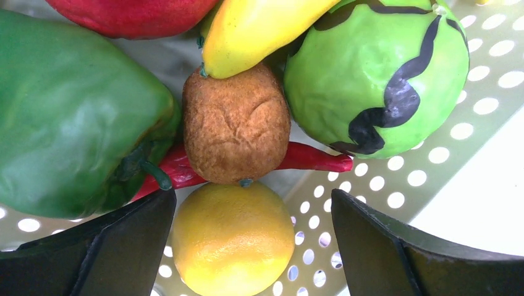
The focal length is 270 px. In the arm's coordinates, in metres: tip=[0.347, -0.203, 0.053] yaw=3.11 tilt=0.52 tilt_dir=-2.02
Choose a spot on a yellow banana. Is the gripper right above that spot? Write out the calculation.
Yellow banana: at (255, 24)
Spot straight below the gripper: (252, 193)
Gap right in the image ≈ -0.003 m
Gap up in the image ≈ 0.084 m
Image right, in the arm's axes = (cos(yaw), sin(yaw)) = (cos(3.11), sin(3.11)) = (-1.000, 0.032)
Image up, in the arm's axes = (-sin(yaw), cos(yaw)) = (-0.032, -1.000)
Move = gap right × image right + gap up × image up = -0.003 × (-1.000, 0.032) + 0.084 × (-0.032, -1.000) = (0.000, -0.084) m
Target = tip + move = (0.347, -0.203) + (0.000, -0.084) = (0.347, -0.287) m
Distance to move = √(0.000² + (-0.084)²) = 0.084 m
Lined up (within 0.02 m)? 0.084 ≥ 0.02, so no
